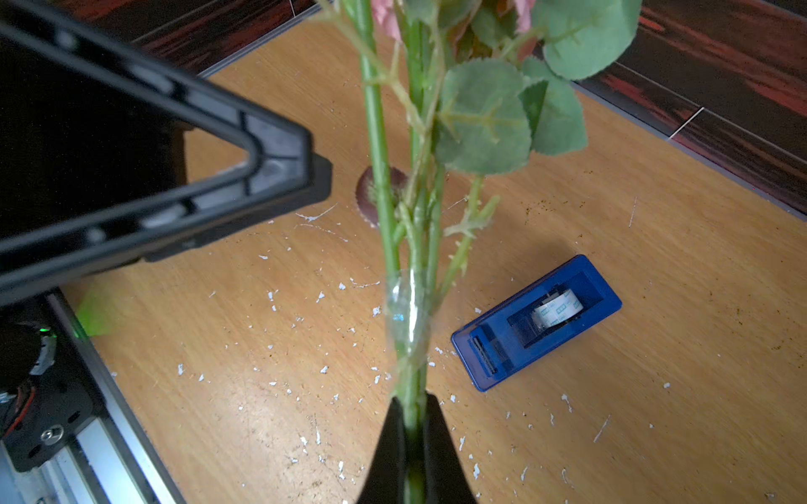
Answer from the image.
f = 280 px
Q: Give the true size of the blue tape dispenser near (570, 300) along its longest axis. I need it in mm. A rough figure will do.
A: 156
